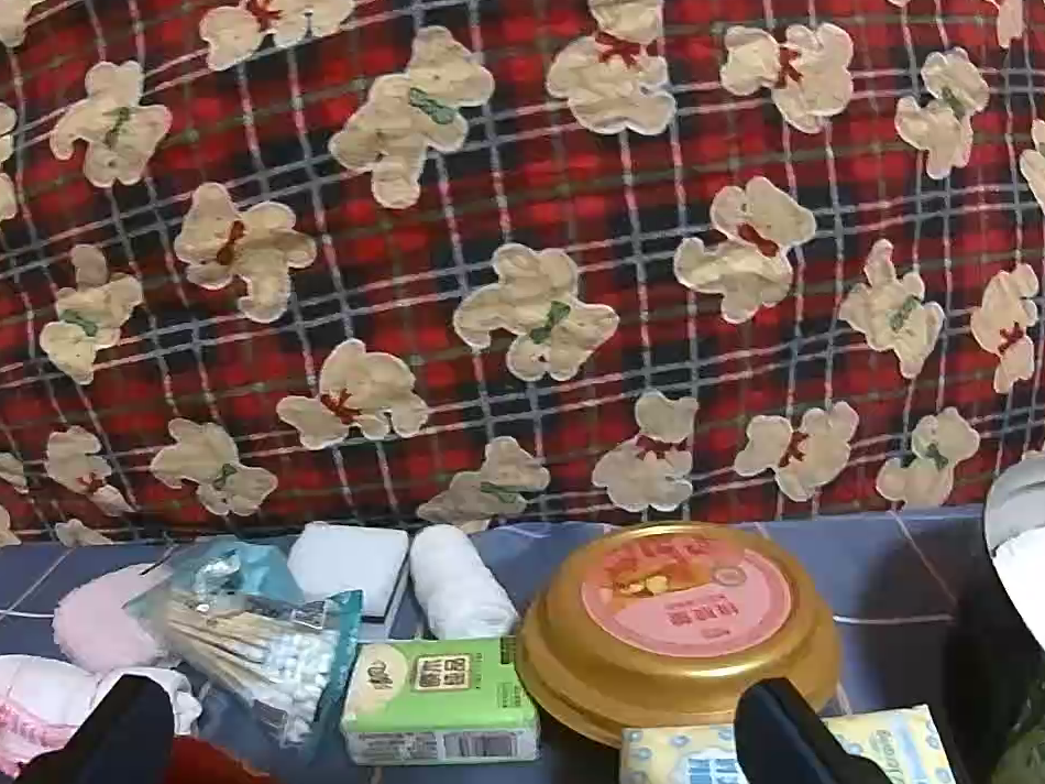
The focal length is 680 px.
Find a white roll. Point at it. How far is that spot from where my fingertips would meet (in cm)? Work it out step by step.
Where the fingertips would meet: pixel (458, 672), depth ≈ 12.9 cm
White roll: pixel (460, 600), depth ≈ 29.1 cm
Forward = object depth - fingertip depth = 29.1 - 12.9 = 16.2 cm
Right of the fingertips ≈ 0.2 cm
Down from the fingertips ≈ 1.3 cm
Straight-line distance = √(forward² + right² + down²) = √(16.2² + 0.2² + 1.3²) = 16.3 cm
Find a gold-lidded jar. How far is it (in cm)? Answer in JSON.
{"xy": [656, 624], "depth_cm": 21.6}
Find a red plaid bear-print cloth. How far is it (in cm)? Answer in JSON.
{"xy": [210, 128], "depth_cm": 27.9}
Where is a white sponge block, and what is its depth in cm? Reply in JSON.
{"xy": [332, 555], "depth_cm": 32.7}
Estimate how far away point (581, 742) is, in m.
0.237
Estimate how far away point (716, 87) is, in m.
0.260
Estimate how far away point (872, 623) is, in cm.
26.6
